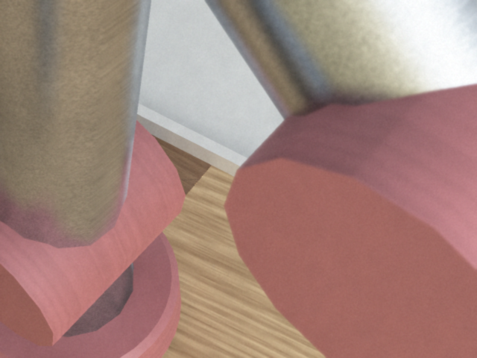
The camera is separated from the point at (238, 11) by 26.0 centimeters.
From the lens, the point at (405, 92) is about 25.2 centimeters away.
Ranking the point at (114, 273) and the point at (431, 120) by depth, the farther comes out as the point at (114, 273).
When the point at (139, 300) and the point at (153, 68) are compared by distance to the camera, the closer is the point at (139, 300).
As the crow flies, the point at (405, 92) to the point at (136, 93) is 22.3 centimeters.
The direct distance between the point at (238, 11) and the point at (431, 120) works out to 5.1 centimeters.
